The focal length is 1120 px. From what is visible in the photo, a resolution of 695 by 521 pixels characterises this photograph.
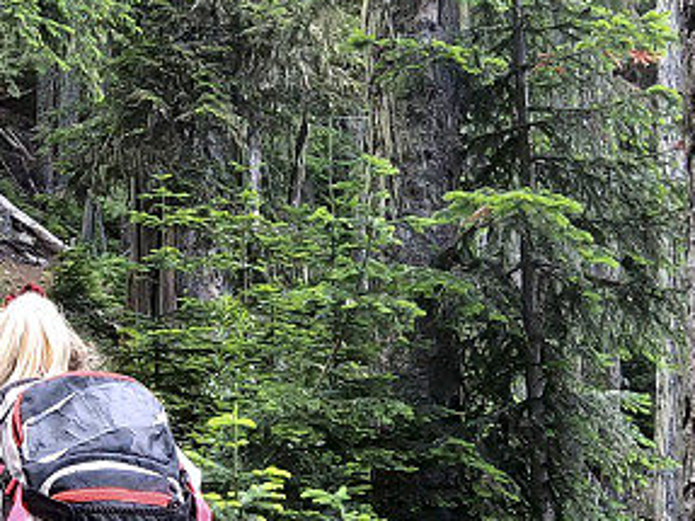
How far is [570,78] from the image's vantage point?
8.06 m

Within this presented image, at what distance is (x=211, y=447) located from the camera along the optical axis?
6.64 metres

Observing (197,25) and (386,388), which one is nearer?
(386,388)

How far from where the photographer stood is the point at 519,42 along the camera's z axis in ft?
26.8

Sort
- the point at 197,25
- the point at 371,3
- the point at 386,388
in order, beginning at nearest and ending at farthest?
the point at 386,388
the point at 371,3
the point at 197,25

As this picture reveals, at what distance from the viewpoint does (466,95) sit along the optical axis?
8.42 metres

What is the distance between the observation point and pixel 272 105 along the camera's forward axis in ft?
41.5

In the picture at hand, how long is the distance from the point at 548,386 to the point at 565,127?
1.86 metres

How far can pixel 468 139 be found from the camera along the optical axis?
8.28 meters

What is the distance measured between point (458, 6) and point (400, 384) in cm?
288

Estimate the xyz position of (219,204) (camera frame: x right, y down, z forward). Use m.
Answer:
(-1.11, -0.47, 9.91)

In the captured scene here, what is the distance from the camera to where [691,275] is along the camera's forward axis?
2.59 metres

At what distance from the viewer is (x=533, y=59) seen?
817 centimetres

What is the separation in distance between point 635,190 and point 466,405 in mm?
1932

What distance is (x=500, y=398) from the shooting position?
25.5 ft

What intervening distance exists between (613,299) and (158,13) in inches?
276

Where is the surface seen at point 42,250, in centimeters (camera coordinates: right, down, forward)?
(-482, -12, 1811)

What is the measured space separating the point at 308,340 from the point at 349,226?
89cm

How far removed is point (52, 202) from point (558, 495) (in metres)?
14.2

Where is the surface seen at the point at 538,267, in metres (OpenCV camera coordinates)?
(1.31, 0.06, 7.62)

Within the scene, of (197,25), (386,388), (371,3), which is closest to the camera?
(386,388)
